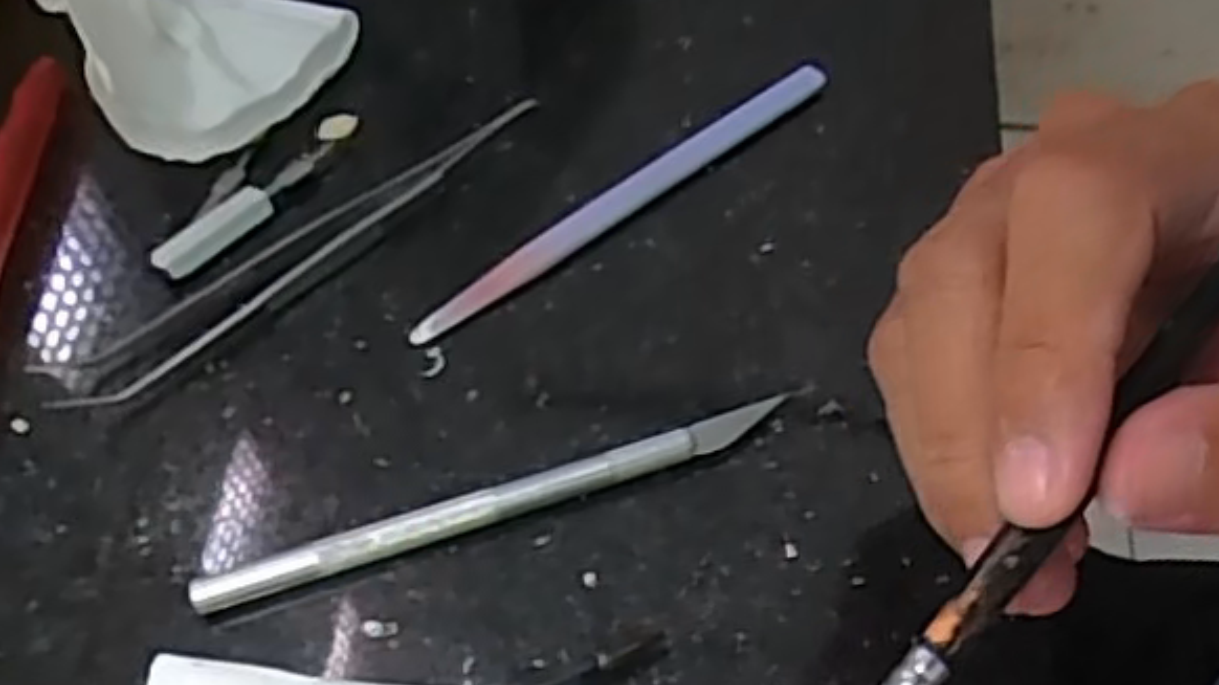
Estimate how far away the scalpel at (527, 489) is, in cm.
28.1
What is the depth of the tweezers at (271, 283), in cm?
31.8
